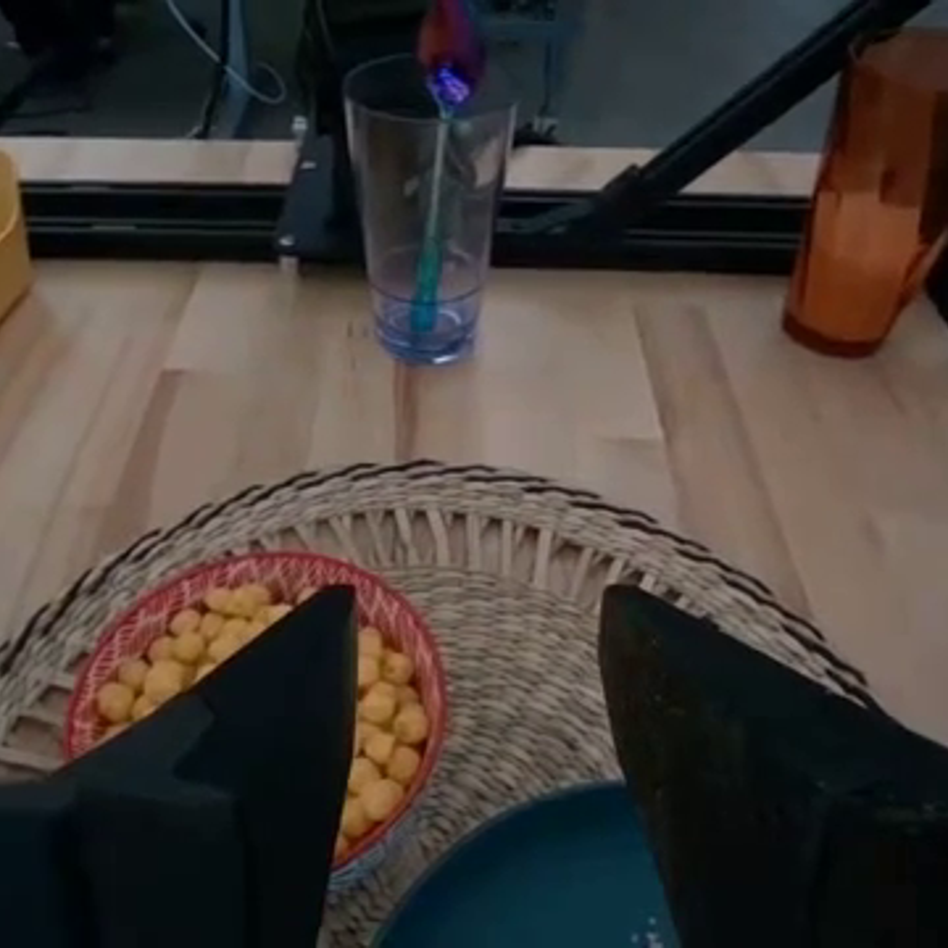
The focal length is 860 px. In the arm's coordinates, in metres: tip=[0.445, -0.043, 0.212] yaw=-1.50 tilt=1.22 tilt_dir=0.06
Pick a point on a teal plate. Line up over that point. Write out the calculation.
Teal plate: pixel (543, 883)
Where the gripper would land: below the picture
Gap right in the picture ≈ 0.031 m
Gap up in the picture ≈ 0.050 m
Picture right, in the arm's axes = (cos(yaw), sin(yaw)) = (cos(-1.50), sin(-1.50)) = (0.071, -0.997)
Picture up, in the arm's axes = (-sin(yaw), cos(yaw)) = (0.997, 0.071)
Move = gap right * picture right + gap up * picture up = 0.031 * (0.071, -0.997) + 0.050 * (0.997, 0.071) = (0.052, -0.027) m
Target = tip + move = (0.445, -0.043) + (0.052, -0.027) = (0.497, -0.070) m
Length of the move = sqrt(0.052^2 + (-0.027)^2) = 0.059 m
Lined up before the move (within 0.02 m)? 0.059 >= 0.02, so no
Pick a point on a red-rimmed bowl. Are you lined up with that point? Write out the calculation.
Red-rimmed bowl: pixel (285, 570)
Where the gripper would land: below the picture
Gap right in the picture ≈ -0.056 m
Gap up in the picture ≈ 0.143 m
Picture right, in the arm's axes = (cos(yaw), sin(yaw)) = (cos(-1.50), sin(-1.50)) = (0.071, -0.997)
Picture up, in the arm's axes = (-sin(yaw), cos(yaw)) = (0.997, 0.071)
Move = gap right * picture right + gap up * picture up = -0.056 * (0.071, -0.997) + 0.143 * (0.997, 0.071) = (0.139, 0.066) m
Target = tip + move = (0.445, -0.043) + (0.139, 0.066) = (0.584, 0.023) m
Length of the move = sqrt(0.139^2 + 0.066^2) = 0.154 m
Lined up (within 0.02 m)? 0.154 >= 0.02, so no
